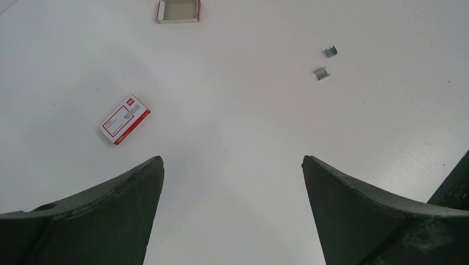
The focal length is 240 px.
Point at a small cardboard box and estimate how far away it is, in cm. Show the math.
Pixel: (131, 112)
Opposite edges: (107, 136), (141, 102)
Span in pixels = √((141 − 107)² + (136 − 102)²) = 48 px
Physical span ≈ 6.9 cm
Distance = focal length × physical span / span in pixels = 240 × 6.9 / 48 = 34.5 cm
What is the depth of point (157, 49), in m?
0.38
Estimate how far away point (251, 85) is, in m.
0.35
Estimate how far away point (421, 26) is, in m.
0.35
